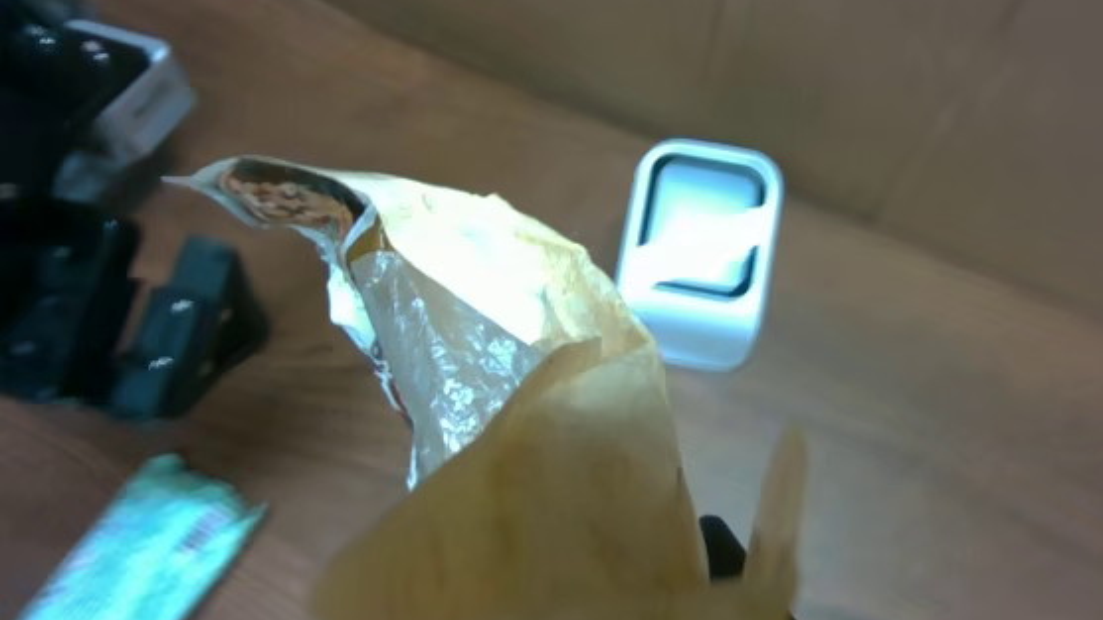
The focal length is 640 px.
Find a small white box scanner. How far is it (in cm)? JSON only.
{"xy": [705, 201], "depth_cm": 38.5}
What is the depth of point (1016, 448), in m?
0.41
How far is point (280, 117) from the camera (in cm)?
50.7
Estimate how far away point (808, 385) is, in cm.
42.7
